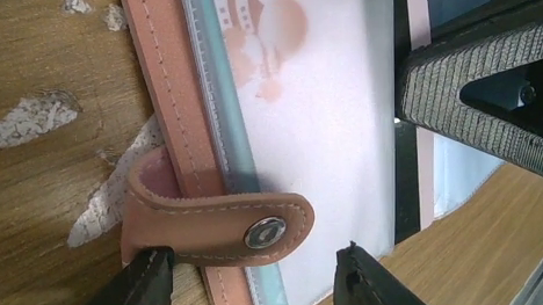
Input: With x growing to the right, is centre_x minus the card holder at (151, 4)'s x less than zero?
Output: No.
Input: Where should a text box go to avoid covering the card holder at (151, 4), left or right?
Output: Right.
